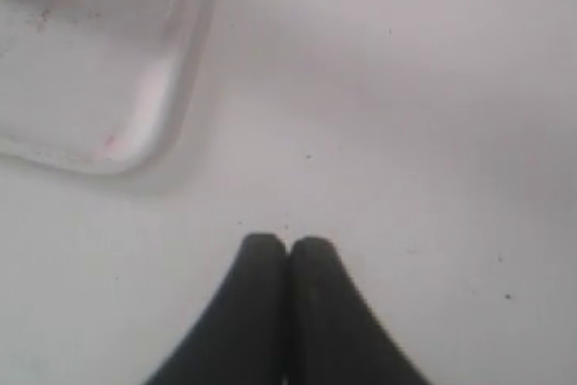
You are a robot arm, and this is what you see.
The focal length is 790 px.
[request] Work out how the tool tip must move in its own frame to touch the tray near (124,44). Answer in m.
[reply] The TCP reaches the tray near (124,44) after a tool-frame translation of 0.085 m left, 0.055 m down and 0.312 m forward.
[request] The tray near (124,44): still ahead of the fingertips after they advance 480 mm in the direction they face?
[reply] no
